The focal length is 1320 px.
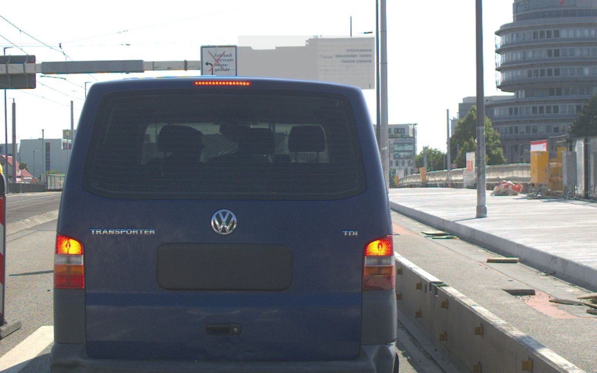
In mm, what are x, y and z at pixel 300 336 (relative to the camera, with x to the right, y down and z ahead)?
(8, 749, 6676)

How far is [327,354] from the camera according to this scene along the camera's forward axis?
672cm

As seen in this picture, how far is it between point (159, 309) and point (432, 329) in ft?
16.9

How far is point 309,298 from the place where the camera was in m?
6.71

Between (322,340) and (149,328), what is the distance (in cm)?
87

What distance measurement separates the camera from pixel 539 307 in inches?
574

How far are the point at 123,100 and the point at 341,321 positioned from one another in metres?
1.56

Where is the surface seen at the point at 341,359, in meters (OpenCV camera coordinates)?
(0.22, 0.87, 6.69)

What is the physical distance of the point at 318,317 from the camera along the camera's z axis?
668cm

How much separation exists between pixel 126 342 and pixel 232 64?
238 feet

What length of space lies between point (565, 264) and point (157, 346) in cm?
1307

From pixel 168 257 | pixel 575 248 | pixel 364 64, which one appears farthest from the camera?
pixel 364 64

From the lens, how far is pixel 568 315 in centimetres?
1405

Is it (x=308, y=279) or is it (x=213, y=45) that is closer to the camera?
(x=308, y=279)

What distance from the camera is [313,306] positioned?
21.8 feet

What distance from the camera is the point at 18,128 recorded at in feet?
36.8

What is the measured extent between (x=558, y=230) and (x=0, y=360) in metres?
16.1

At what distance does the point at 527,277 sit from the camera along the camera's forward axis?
18463 millimetres

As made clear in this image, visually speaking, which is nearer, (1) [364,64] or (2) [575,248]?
(2) [575,248]

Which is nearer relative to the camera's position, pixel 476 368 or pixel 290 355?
pixel 290 355

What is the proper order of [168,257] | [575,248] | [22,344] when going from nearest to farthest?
[168,257], [22,344], [575,248]

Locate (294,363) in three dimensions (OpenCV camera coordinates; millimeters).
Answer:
(-21, 886, 6676)

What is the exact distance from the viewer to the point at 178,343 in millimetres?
6600
